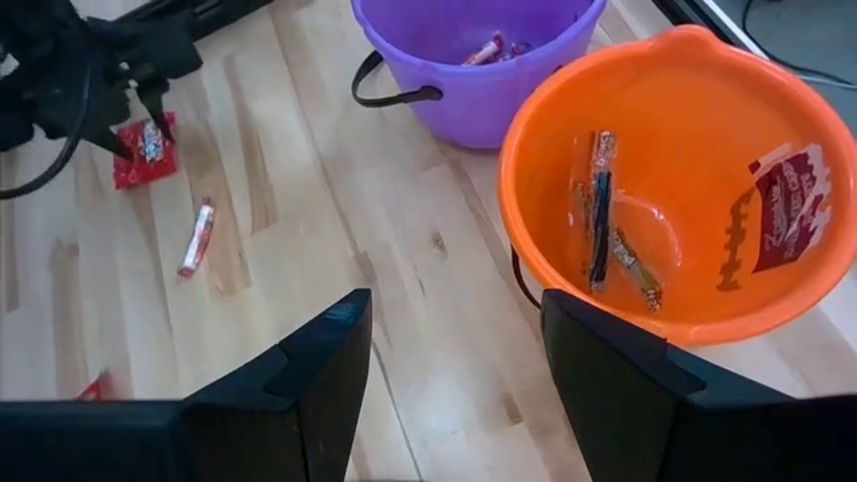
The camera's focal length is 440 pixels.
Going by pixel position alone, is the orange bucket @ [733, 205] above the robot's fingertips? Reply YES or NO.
YES.

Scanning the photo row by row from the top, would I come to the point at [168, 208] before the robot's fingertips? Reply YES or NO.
YES.

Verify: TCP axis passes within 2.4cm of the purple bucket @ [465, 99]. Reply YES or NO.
NO

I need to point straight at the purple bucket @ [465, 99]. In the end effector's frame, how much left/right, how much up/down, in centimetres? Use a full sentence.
The in-plane displacement from the gripper axis to the purple bucket @ [465, 99] amounts to 1.5cm to the right and 4.0cm up.

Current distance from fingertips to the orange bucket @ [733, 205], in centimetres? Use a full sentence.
The gap from the gripper tips to the orange bucket @ [733, 205] is around 25.3cm.

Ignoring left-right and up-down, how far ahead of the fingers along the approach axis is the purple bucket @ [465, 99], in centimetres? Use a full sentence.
Along the tool axis, the purple bucket @ [465, 99] sits beyond the tool tip by 20.8cm.

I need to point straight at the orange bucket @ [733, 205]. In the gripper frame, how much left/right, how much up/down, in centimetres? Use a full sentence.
To center the orange bucket @ [733, 205] on the tool axis, the gripper moves 18.6cm to the right and 2.2cm down.

